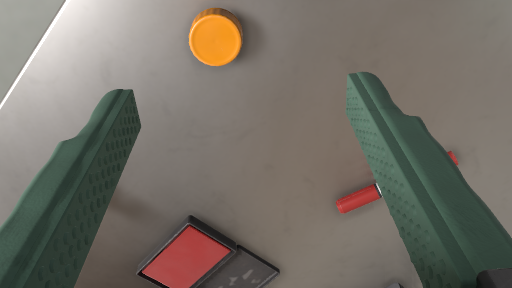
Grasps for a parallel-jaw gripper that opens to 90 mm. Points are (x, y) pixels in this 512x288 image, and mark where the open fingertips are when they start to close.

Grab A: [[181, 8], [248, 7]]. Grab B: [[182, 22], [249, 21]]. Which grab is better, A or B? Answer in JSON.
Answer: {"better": "B", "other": "slips"}

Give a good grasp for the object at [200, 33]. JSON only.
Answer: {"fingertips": [[179, 27], [252, 43]]}

